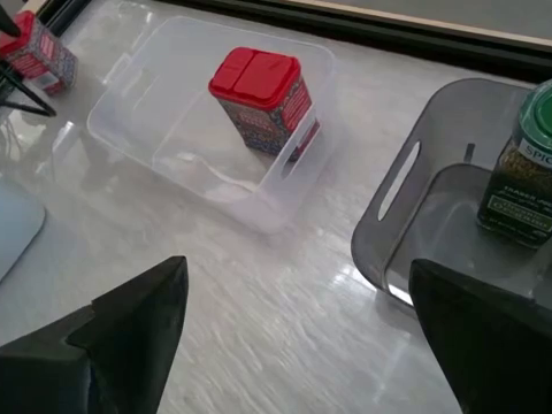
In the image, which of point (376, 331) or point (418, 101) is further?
point (418, 101)

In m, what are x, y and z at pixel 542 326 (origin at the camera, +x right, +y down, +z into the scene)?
(0.047, 0.021, 0.066)

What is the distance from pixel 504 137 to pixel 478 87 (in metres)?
0.05

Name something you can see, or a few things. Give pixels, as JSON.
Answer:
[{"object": "clear tray", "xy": [123, 104]}]

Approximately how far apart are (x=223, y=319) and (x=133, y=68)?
1.177ft

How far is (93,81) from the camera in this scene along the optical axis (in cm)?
50.1

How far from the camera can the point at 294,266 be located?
29.9cm

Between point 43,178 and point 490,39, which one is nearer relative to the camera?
point 490,39

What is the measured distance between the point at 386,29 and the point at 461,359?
1.121 feet

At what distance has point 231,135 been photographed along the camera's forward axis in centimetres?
37.7

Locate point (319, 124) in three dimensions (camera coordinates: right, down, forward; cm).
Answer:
(3.8, -7.2, 32.9)

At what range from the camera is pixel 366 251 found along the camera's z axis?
219 millimetres

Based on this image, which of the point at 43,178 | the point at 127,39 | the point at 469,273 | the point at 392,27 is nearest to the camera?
the point at 469,273

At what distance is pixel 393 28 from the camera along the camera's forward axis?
0.35m

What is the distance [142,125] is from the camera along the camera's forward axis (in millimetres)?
429

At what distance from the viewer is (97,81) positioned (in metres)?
0.50

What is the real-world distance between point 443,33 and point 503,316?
1.072 ft

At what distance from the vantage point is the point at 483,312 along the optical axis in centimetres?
7.6
